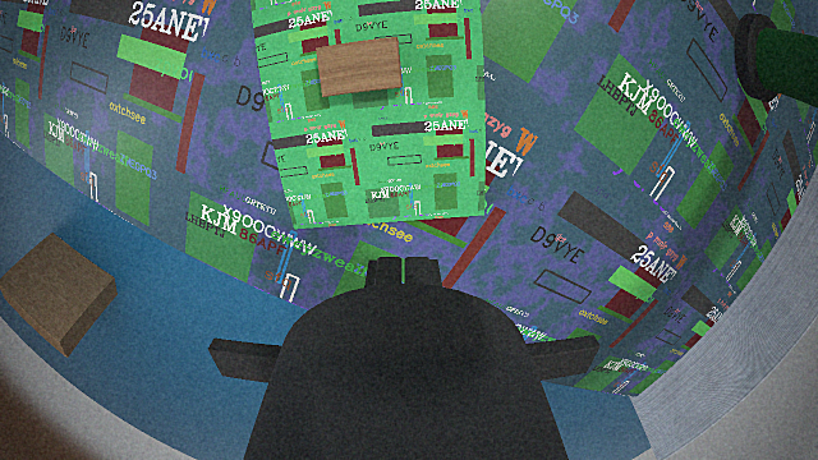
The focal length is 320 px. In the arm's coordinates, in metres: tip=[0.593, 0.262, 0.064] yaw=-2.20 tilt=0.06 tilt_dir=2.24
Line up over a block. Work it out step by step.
Block: pixel (359, 67)
Going straight down, the gripper lands at: (405, 184)
Error right in the image ~ -0.025 m
Error up in the image ~ 0.079 m
Image right, in the arm's axes = (cos(yaw), sin(yaw)) = (cos(-2.20), sin(-2.20)) = (-0.589, -0.808)
Image up, in the arm's axes = (-sin(yaw), cos(yaw)) = (0.808, -0.589)
Move = error right * image right + error up * image up = -0.025 * (-0.589, -0.808) + 0.079 * (0.808, -0.589) = (0.079, -0.026) m
Goal = tip + move = (0.593, 0.262) + (0.079, -0.026) = (0.672, 0.236) m
Length of the move = sqrt(0.079**2 + (-0.026)**2) = 0.083 m
Lined up before moving (within 0.02 m)? 0.083 >= 0.02, so no
